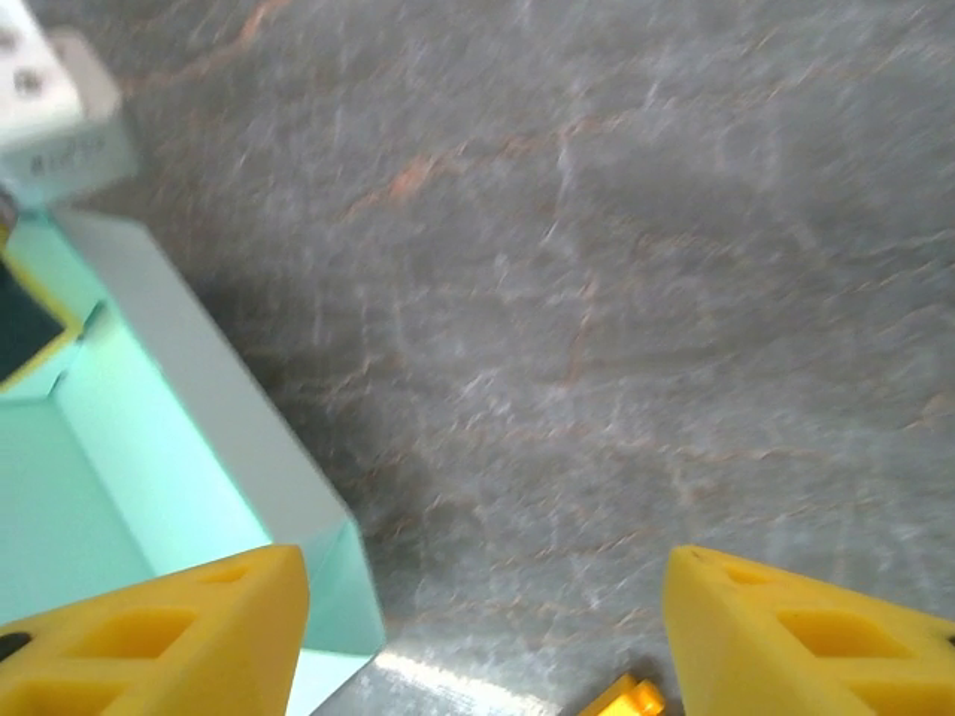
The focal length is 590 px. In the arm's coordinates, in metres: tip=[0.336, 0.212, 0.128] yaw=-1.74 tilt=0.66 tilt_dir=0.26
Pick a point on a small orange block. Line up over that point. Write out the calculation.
Small orange block: at (642, 694)
Where the gripper would land: (585, 498)
Error right in the picture ≈ 0.018 m
Error up in the picture ≈ -0.059 m
Picture right, in the arm's axes = (cos(yaw), sin(yaw)) = (cos(-1.74), sin(-1.74)) = (-0.168, -0.986)
Picture up, in the arm's axes = (-sin(yaw), cos(yaw)) = (0.986, -0.168)
Move = error right × picture right + error up × picture up = 0.018 × (-0.168, -0.986) + (-0.059) × (0.986, -0.168) = (-0.061, -0.008) m
Goal = tip + move = (0.336, 0.212) + (-0.061, -0.008) = (0.275, 0.204) m
Distance to move = √((-0.061)² + (-0.008)²) = 0.062 m
Lined up before the move (within 0.02 m)? 0.062 ≥ 0.02, so no
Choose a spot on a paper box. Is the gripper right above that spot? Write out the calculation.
Paper box: at (151, 463)
Where the gripper would land: (585, 498)
Error right in the picture ≈ -0.162 m
Error up in the picture ≈ 0.010 m
Picture right, in the arm's axes = (cos(yaw), sin(yaw)) = (cos(-1.74), sin(-1.74)) = (-0.168, -0.986)
Picture up, in the arm's axes = (-sin(yaw), cos(yaw)) = (0.986, -0.168)
Move = error right × picture right + error up × picture up = -0.162 × (-0.168, -0.986) + 0.010 × (0.986, -0.168) = (0.037, 0.158) m
Goal = tip + move = (0.336, 0.212) + (0.037, 0.158) = (0.373, 0.370) m
Distance to move = √(0.037² + 0.158²) = 0.162 m
Lined up (within 0.02 m)? 0.162 ≥ 0.02, so no
